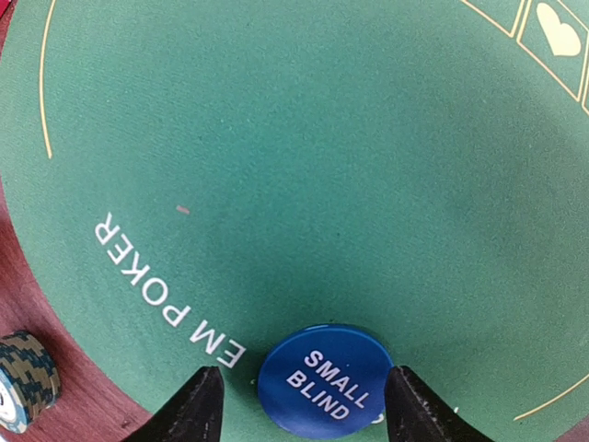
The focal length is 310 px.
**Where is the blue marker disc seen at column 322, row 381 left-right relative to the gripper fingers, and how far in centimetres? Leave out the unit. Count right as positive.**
+0.6

